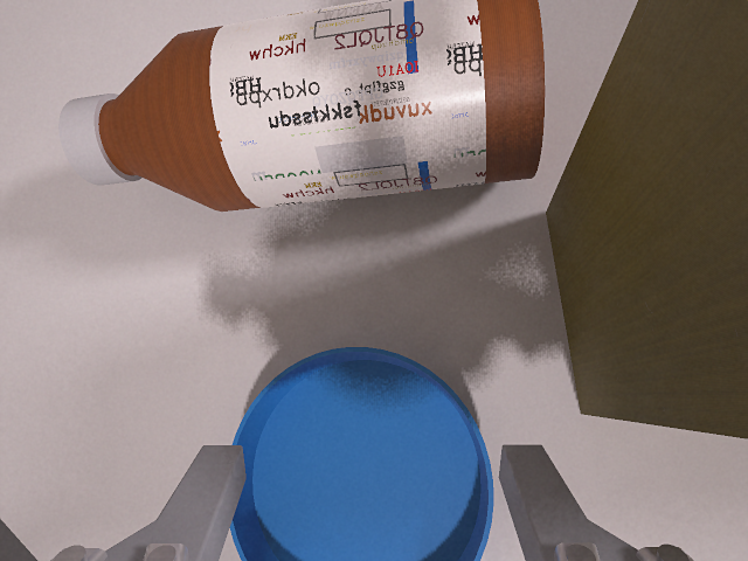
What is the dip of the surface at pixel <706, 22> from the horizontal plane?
90 degrees.
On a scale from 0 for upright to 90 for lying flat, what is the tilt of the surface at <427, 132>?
37 degrees.
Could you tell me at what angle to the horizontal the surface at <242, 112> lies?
28 degrees.
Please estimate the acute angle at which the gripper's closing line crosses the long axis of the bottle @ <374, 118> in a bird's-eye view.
2 degrees.
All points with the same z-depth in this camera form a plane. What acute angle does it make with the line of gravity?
73 degrees.
